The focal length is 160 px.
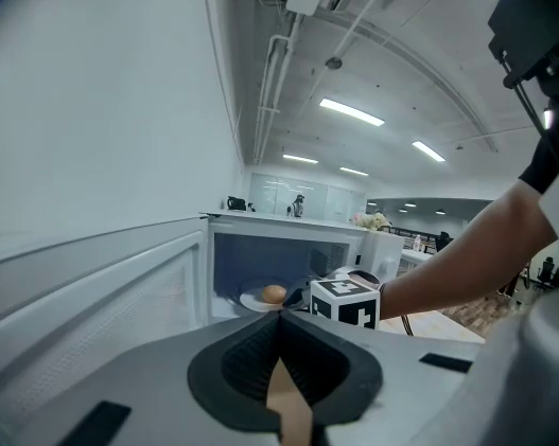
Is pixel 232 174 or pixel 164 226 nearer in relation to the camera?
pixel 164 226

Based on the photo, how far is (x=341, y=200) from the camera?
17.423 feet

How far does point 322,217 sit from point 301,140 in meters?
2.723

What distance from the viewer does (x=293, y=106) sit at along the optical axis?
3.466 m

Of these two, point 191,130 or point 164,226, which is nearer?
point 164,226

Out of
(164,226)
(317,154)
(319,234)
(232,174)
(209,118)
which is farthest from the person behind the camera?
(317,154)

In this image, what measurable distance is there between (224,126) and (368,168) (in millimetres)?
5430

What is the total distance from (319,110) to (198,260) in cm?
443.2

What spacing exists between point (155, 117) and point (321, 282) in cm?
78.0

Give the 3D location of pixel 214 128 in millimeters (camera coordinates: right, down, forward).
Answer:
(-597, -896, 1335)

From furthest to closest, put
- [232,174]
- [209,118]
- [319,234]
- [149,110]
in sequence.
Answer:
[232,174] → [209,118] → [149,110] → [319,234]

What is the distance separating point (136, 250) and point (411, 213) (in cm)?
708.0

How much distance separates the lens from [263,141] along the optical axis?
3829mm

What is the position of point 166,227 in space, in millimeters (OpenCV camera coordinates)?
(-108, 3, 134)

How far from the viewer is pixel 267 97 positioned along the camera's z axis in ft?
7.003

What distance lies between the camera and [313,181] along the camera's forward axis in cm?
530.0

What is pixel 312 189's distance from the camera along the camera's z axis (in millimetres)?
5318

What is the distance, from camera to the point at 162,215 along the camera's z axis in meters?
0.666

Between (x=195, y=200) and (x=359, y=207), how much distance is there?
538.5cm

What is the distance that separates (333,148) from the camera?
204.84 inches

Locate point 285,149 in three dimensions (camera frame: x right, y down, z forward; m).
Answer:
(0.225, -2.510, 5.262)

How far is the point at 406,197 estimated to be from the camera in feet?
15.529

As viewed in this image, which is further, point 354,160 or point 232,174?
point 354,160
